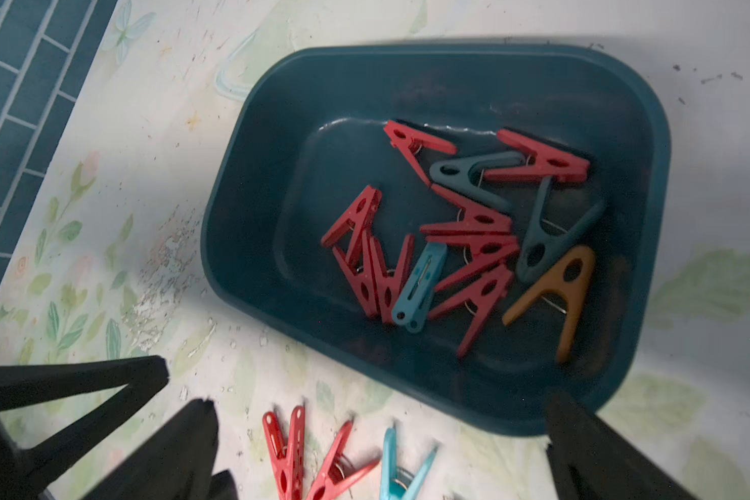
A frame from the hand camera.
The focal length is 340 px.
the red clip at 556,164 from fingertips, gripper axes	0.111 m right, 0.021 m up, 0.137 m forward.
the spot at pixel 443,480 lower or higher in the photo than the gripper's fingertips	Lower.
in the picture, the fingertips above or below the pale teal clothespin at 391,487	Above.
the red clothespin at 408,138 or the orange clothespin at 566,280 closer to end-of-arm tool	The orange clothespin.
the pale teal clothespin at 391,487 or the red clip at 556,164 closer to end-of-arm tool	The pale teal clothespin.
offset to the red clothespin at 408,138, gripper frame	0.026 m right, 0.023 m up, 0.183 m forward.
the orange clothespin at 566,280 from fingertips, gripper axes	0.107 m right, 0.027 m down, 0.092 m forward.
